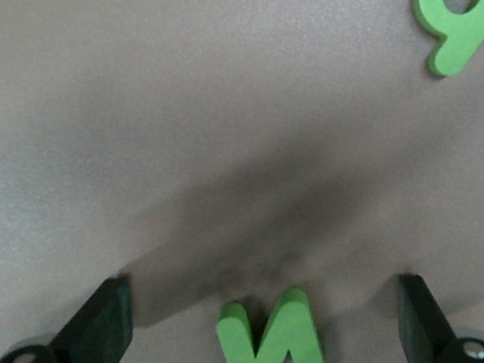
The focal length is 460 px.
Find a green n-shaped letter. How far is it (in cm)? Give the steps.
Position in the image: (289, 331)
Edges: (227, 358), (317, 336)
Apparent size = sqrt((317 - 227)^2 + (358 - 336)^2) = 93 px
Real size: about 2.9 cm
Distance from the camera = focal length * real size / apparent size = 460 * 2.9 / 93 = 14.3 cm
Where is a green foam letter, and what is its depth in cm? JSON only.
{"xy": [462, 31], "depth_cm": 12.6}
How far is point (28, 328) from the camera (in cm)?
14.9
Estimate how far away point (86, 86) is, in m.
0.137
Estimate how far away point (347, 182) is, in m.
0.140
